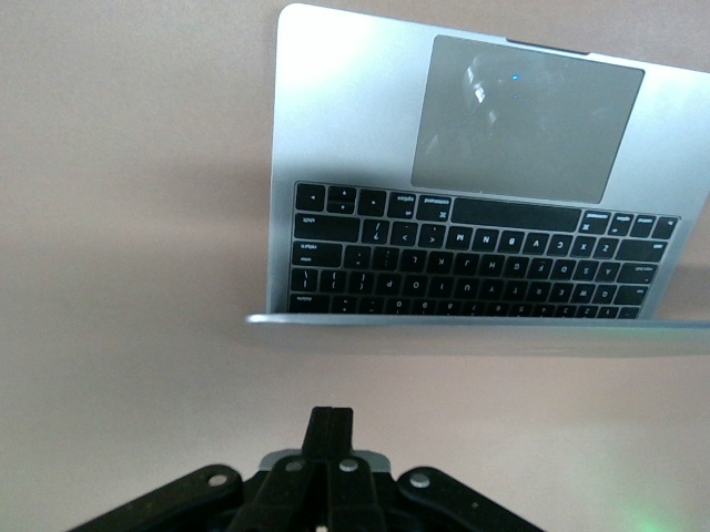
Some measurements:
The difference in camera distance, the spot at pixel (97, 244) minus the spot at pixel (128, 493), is -83 mm.
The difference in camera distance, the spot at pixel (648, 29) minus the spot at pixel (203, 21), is 33 mm.
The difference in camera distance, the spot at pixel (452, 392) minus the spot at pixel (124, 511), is 248 mm.
